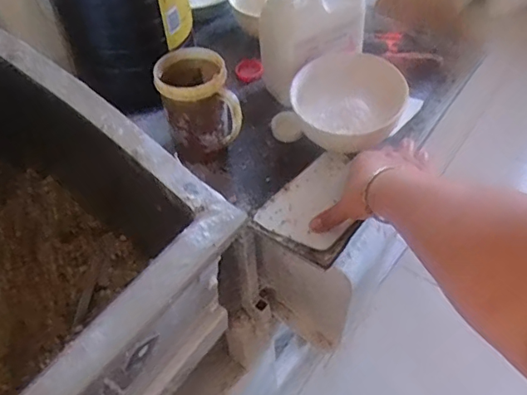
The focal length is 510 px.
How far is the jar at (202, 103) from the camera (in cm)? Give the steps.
Opposite edges: (176, 49), (213, 156)
True size ≈ 14.4 cm
Size in pixels = √((213 - 176)² + (156 - 49)²) = 113 px
Depth = focal length · true size / size in pixels = 510 · 14.4 / 113 = 65.0 cm
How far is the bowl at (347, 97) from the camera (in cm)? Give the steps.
Opposite edges: (274, 116), (400, 116)
True size ≈ 16.4 cm
Size in pixels = 400 - 274 = 126 px
Depth = focal length · true size / size in pixels = 510 · 16.4 / 126 = 66.4 cm
